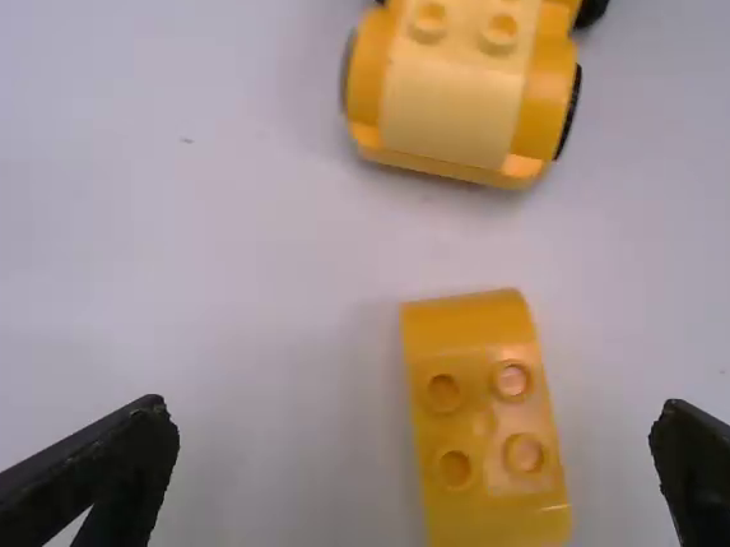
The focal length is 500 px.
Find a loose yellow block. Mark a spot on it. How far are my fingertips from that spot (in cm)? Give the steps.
Where the fingertips would meet: pixel (412, 426), depth ≈ 9.5 cm
Loose yellow block: pixel (484, 418), depth ≈ 10.9 cm
Ahead = object depth − fingertip depth = 10.9 − 9.5 = 1.4 cm
Right of the fingertips ≈ 1.6 cm
Down from the fingertips ≈ 0.3 cm
Total distance = √(ahead² + right² + down²) = √(1.4² + 1.6² + 0.3²) = 2.1 cm
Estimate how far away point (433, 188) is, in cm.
14.6
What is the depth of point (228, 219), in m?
0.145
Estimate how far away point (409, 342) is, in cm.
11.7
